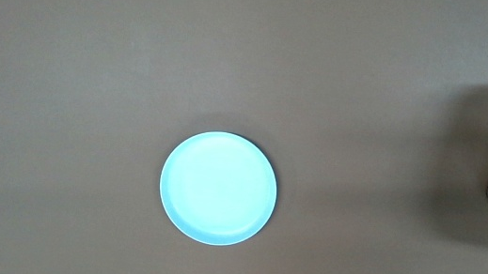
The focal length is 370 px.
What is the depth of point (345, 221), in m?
0.603
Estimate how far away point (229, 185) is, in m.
0.591
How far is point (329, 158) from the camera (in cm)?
58.2
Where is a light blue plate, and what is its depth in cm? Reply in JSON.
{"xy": [217, 179], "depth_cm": 58.9}
